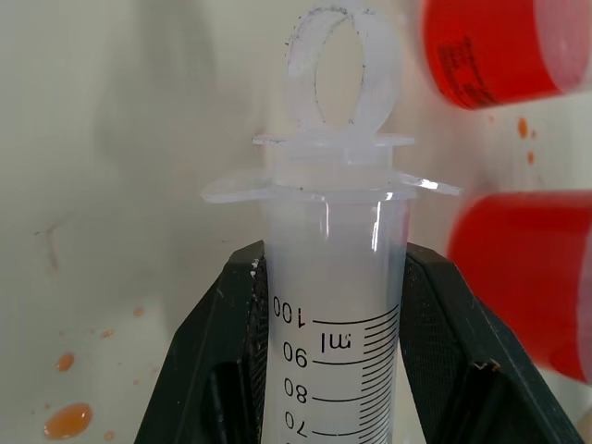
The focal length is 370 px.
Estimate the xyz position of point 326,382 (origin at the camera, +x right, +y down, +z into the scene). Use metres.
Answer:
(0.007, 0.038, 0.087)

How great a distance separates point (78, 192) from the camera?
0.097 m

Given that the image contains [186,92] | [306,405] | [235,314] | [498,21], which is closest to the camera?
[235,314]

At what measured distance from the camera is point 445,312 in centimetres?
6.8

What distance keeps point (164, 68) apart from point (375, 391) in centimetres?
10.6

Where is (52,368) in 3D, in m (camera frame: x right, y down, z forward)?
(-0.066, 0.039, 0.097)

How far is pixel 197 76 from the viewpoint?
112 mm

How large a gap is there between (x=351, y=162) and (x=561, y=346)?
13.6 centimetres

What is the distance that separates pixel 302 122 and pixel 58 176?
65mm

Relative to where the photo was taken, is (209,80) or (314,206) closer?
(314,206)

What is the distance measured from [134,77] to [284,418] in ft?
0.333

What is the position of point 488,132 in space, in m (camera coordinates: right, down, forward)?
(0.105, -0.050, 0.198)

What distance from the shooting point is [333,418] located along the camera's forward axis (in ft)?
0.290

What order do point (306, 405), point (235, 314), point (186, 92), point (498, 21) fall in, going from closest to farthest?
point (235, 314)
point (306, 405)
point (186, 92)
point (498, 21)

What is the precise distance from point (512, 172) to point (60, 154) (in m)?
0.226

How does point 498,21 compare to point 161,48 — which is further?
point 498,21

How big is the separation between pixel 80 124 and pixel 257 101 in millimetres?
54

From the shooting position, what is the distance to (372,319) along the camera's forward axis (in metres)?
0.082

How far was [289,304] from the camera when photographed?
3.36 inches

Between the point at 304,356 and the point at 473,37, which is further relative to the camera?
the point at 473,37

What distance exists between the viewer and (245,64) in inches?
4.72

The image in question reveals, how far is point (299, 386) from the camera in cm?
9.0

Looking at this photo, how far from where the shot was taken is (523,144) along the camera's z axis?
0.221 metres
